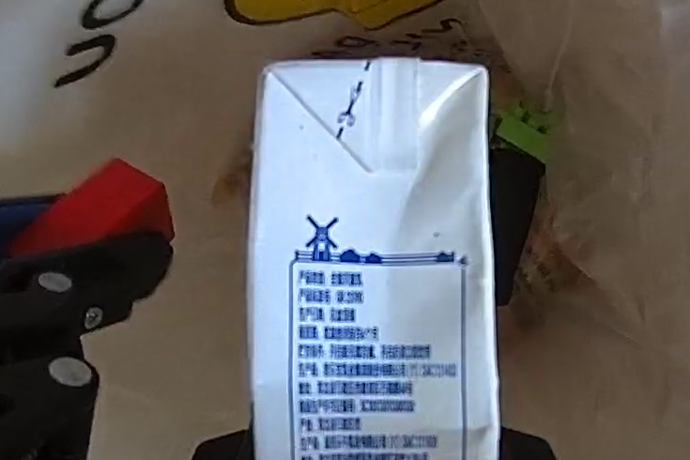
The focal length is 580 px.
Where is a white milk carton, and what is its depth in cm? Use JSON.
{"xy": [377, 391], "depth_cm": 8.4}
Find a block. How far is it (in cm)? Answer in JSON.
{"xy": [105, 203], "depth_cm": 13.2}
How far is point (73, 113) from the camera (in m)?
0.195
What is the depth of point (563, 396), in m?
0.210
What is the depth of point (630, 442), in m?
0.143
